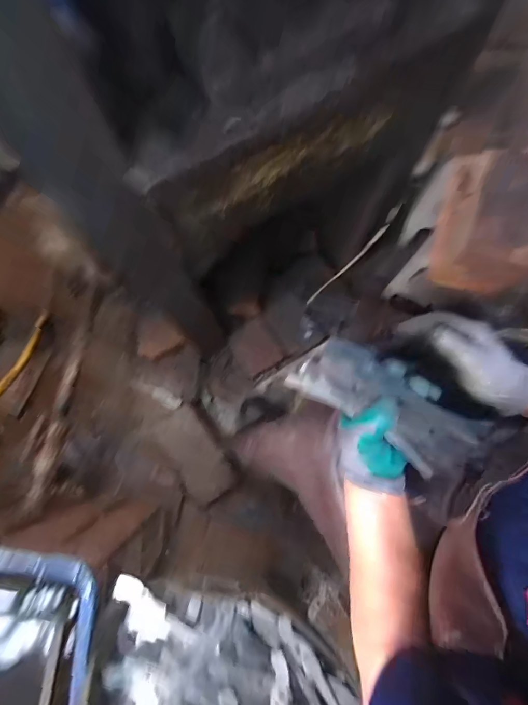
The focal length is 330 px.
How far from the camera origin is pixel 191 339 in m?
0.828

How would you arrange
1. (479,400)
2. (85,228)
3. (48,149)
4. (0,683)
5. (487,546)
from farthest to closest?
(0,683), (85,228), (48,149), (479,400), (487,546)

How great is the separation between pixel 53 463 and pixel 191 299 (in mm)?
471

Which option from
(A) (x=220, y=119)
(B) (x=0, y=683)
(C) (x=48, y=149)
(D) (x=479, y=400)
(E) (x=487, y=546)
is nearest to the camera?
(E) (x=487, y=546)

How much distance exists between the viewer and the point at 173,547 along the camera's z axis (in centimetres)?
72.9

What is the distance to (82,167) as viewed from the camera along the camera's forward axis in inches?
24.70

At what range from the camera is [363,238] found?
0.858m

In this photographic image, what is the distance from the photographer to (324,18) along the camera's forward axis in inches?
13.78

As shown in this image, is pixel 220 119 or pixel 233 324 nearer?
pixel 220 119

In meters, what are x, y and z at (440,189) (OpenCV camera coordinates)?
(0.388, -0.359, 0.720)

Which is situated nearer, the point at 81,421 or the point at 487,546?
the point at 487,546

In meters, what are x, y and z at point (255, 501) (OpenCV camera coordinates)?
(-0.021, 0.382, 0.837)

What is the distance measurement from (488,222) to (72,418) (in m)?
0.900

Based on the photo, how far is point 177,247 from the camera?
2.343 ft

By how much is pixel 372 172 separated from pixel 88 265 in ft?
2.191

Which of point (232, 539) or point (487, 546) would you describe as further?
point (232, 539)

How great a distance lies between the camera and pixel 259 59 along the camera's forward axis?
0.295 meters

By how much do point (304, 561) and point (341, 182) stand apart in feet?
2.813

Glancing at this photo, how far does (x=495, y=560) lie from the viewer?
18.5 centimetres

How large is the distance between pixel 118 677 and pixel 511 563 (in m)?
0.580

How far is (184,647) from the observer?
460mm

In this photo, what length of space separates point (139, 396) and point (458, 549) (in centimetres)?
76.3

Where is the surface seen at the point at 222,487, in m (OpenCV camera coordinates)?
(-0.107, 0.345, 0.833)
